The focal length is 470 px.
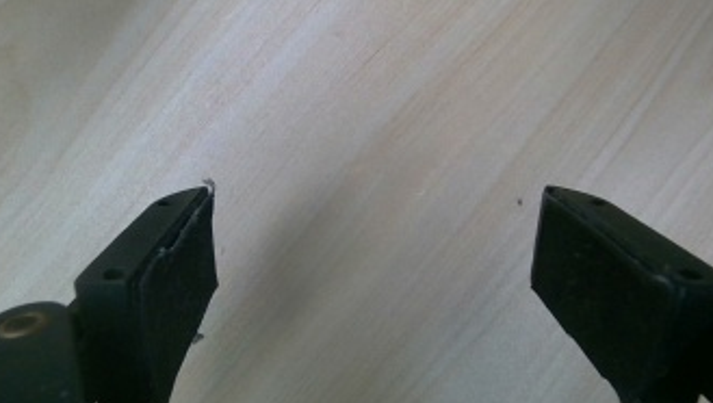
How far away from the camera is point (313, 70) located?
15.1 cm

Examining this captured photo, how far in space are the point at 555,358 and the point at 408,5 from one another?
12.6 cm

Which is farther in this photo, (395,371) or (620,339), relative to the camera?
(395,371)

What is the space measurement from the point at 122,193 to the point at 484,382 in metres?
0.130

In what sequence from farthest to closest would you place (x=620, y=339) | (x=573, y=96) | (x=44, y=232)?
(x=573, y=96) → (x=44, y=232) → (x=620, y=339)

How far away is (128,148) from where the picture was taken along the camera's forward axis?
5.64 inches

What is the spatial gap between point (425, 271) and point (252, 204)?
6.0cm

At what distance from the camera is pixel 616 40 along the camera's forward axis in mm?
164

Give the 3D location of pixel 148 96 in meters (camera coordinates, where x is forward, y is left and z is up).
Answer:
(0.144, 0.066, 0.033)

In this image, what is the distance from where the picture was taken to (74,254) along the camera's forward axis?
14.1 cm

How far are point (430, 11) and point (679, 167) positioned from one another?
0.327 ft

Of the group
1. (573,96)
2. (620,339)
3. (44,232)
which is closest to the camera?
(620,339)

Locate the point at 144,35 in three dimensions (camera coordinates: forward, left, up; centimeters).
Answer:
(14.4, 6.8, 5.3)

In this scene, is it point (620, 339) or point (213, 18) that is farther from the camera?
point (213, 18)

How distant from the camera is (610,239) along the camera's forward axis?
0.080m

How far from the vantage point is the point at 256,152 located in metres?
0.148

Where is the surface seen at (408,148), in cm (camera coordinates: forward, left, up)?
(15.4, -1.7, 1.7)

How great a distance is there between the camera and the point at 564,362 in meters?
0.159

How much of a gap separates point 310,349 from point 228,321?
1.08 inches

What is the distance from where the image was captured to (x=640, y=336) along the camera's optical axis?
74 mm

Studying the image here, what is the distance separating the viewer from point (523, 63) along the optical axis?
159 millimetres

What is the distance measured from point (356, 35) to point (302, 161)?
0.148 ft

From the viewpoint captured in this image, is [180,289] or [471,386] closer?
[180,289]
